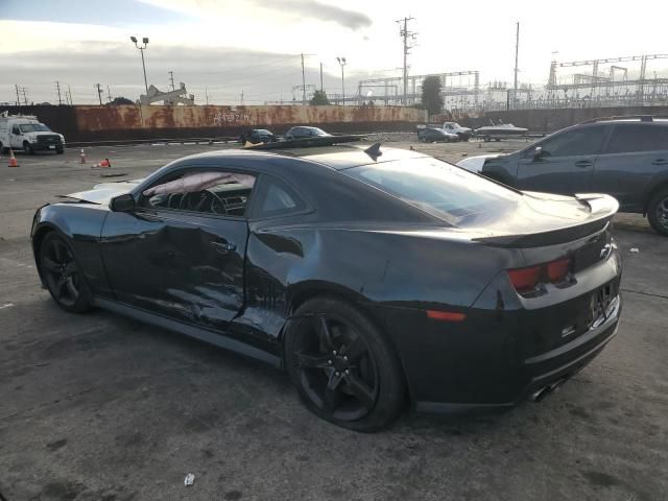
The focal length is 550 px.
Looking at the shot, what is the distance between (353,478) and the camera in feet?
8.29

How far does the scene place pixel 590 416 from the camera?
117 inches

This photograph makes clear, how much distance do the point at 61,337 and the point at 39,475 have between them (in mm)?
1834

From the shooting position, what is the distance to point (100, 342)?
4125mm

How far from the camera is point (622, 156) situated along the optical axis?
24.7ft

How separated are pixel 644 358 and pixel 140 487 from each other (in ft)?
10.7

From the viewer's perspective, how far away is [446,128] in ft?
140

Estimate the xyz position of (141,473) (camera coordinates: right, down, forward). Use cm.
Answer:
(-91, 106, 259)

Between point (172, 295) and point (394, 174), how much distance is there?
170 centimetres

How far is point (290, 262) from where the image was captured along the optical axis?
3049mm

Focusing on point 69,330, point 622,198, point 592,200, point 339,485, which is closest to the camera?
point 339,485

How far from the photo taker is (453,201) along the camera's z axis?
3.20m

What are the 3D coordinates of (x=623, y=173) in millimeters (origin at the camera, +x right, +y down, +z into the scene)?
(3965, -1050, 7488)

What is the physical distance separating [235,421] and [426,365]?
116 centimetres

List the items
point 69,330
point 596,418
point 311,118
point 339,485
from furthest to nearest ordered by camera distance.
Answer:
1. point 311,118
2. point 69,330
3. point 596,418
4. point 339,485

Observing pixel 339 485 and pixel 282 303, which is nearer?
pixel 339 485

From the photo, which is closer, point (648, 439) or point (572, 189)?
point (648, 439)

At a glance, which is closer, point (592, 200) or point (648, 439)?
point (648, 439)

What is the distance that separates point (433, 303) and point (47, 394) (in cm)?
247

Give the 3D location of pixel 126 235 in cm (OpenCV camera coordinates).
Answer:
(-152, -11, 400)

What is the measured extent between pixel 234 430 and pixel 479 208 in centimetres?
186

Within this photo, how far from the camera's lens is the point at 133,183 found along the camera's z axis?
18.4 feet

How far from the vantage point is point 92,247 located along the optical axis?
430 cm
